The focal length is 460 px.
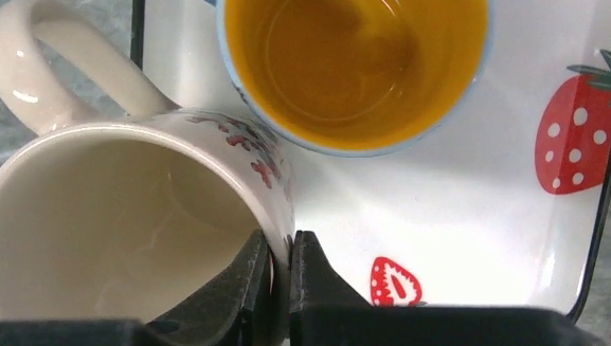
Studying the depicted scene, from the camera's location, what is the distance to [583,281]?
0.26m

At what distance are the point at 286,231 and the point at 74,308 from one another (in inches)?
3.19

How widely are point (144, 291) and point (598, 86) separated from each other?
0.834ft

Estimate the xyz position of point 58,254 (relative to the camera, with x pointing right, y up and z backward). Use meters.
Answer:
(-0.082, -0.027, -0.152)

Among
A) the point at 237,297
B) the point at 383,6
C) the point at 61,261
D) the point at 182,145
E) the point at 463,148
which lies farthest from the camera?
the point at 463,148

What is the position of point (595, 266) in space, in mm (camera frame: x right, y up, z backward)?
(176, -57, -277)

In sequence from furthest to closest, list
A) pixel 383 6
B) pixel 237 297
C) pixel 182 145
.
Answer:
pixel 383 6, pixel 182 145, pixel 237 297

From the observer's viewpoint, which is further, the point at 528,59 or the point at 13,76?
the point at 528,59

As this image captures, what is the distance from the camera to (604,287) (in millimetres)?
279

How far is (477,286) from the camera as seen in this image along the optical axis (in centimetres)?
27.4

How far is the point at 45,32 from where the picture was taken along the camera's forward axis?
140 mm

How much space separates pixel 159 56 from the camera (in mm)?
252

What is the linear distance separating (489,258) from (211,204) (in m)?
0.17

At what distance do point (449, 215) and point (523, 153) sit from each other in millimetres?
54

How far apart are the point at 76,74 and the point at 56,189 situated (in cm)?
14.0

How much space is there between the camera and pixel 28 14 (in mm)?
133

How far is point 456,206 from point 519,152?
0.152ft

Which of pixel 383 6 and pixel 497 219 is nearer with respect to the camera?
pixel 383 6

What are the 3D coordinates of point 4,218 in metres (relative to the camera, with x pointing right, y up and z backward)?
(-0.087, -0.013, -0.131)

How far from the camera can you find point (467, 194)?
26.6 centimetres

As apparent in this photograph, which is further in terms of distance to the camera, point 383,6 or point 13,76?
point 383,6

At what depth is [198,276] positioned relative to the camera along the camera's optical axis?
0.659ft

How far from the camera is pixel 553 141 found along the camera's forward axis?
0.855ft
